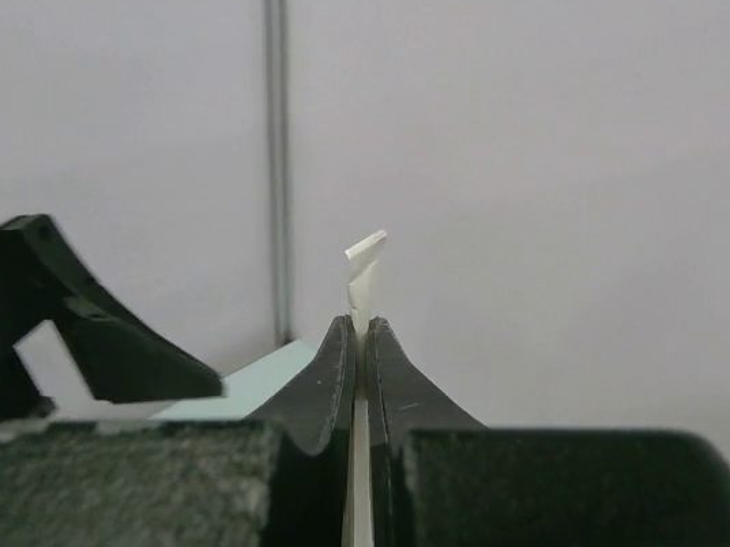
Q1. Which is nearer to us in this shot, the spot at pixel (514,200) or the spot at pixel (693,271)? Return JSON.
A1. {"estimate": "spot at pixel (693,271)"}

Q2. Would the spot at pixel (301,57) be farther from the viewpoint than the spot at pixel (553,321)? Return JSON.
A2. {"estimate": true}

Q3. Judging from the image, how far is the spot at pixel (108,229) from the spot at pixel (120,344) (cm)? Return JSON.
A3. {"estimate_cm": 58.8}

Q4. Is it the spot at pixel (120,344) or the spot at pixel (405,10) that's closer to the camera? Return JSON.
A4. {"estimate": "spot at pixel (120,344)"}

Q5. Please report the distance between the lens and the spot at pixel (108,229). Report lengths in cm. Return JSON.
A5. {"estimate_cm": 77.5}

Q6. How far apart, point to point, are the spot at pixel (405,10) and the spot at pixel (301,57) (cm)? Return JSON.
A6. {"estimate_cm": 21.6}

